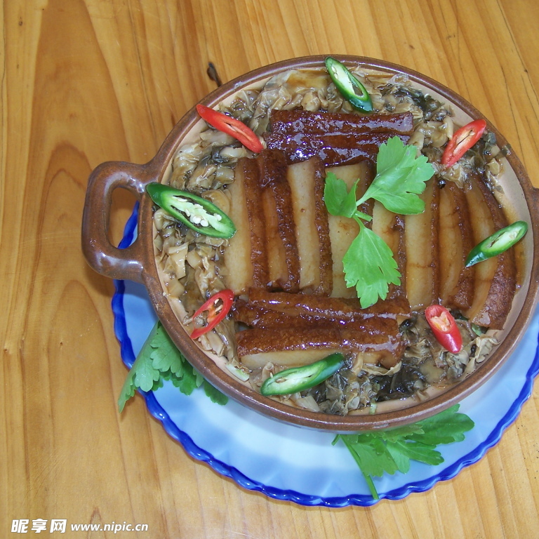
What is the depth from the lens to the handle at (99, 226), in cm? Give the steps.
Edges: (121, 162), (111, 278)
Actual span parallel to the image plane: about 5.9 cm
Span in pixels = sqrt((121 - 111)^2 + (278 - 162)^2) = 116 px
Focal length: about 890 px
Depth = focal length * actual span / span in pixels = 890 * 5.9 / 116 = 45.3 cm
